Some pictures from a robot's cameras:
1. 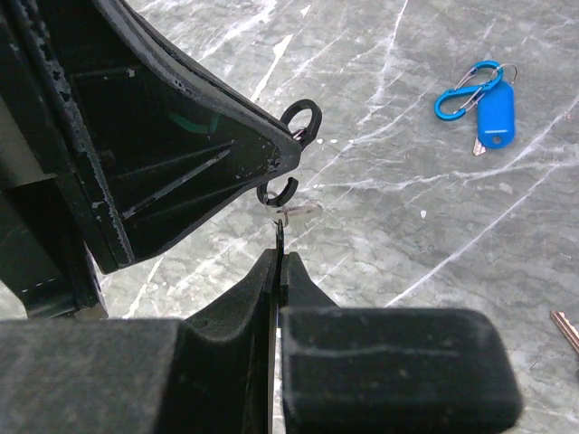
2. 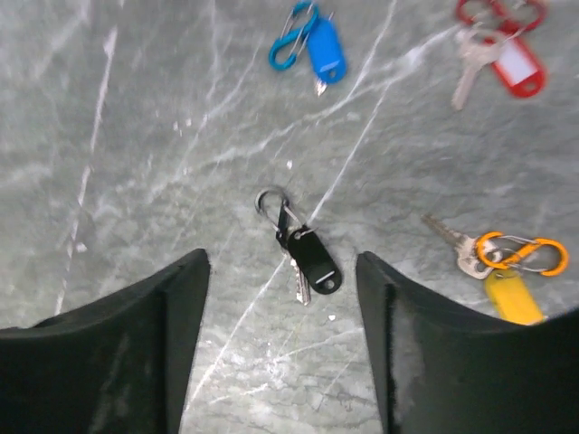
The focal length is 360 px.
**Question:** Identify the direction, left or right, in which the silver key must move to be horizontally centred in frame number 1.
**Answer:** left

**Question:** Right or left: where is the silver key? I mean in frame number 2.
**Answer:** right

